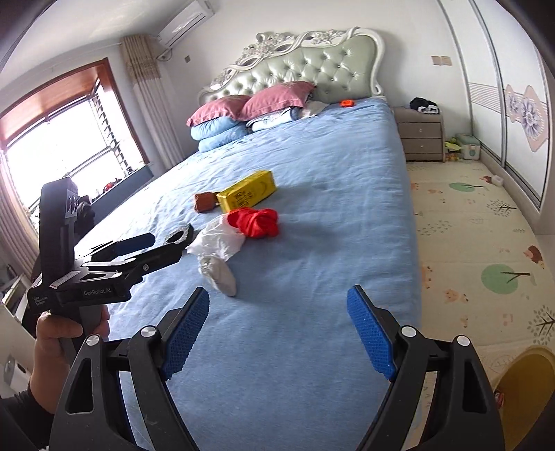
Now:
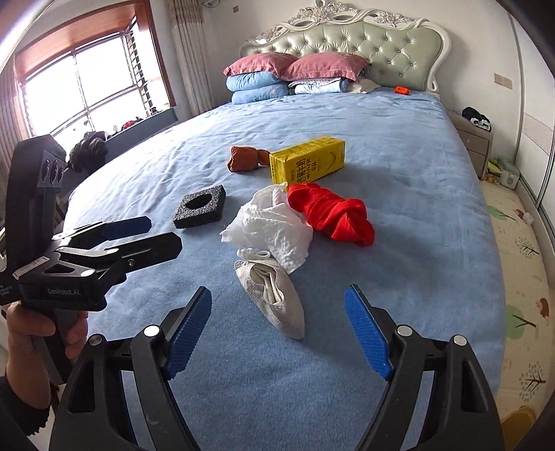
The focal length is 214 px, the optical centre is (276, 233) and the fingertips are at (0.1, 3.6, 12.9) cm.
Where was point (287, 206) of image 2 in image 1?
[225, 225]
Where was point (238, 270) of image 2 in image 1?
[197, 266]
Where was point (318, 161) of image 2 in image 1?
[253, 191]
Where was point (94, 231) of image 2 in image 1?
[108, 248]
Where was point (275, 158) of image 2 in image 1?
[220, 196]
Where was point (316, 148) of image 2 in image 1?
[248, 182]
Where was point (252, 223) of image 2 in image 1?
[204, 239]
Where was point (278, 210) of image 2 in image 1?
[218, 227]
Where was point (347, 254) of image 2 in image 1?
[267, 245]
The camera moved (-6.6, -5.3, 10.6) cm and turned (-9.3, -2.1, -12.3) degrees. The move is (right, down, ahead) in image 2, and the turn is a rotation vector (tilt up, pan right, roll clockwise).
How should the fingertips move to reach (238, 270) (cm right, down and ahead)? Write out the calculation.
Match in image 1: (197, 266)
Lens distortion: small
Without the rotation = (197, 266) rotated by (9.3, 2.1, 12.3) degrees = (205, 215)
Parallax in y = 215 - 270 = -55 px
Pixels from centre = 215 - 233 = -18 px
Depth = (focal length * move down - pixels from centre * move ahead) / parallax = (214 * (-5.3) - (-18) * 10.6) / (-55) = (-1134.2 - (-190.8)) / (-55) = -943.4 / (-55) = 17.2 cm
Right of the camera = (x - centre x) * depth / focal length = (238 - 276) * 17.2 / 214 = -3.1 cm
Down from the camera = (y - centre y) * depth / focal length = (270 - 233) * 17.2 / 214 = 3.0 cm
From the fingertips = (right, down, depth) - fingertips = (-3.1, 3.0, 17.2) - (0.1, 3.6, 12.9) = (-3.2, -0.6, 4.3) cm
Would closing now pinch that exact spot? no
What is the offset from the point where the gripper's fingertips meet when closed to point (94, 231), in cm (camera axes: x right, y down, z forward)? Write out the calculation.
Match in image 1: (108, 248)
Lens distortion: too large to triangulate
Depth ≈ 14.8 cm
Right of the camera ≈ -17.3 cm
Down from the camera ≈ -0.2 cm
From the fingertips = (right, down, depth) - fingertips = (-17.3, -0.2, 14.8) - (0.1, 3.6, 12.9) = (-17.4, -3.8, 1.9) cm
Would closing now pinch that exact spot? no
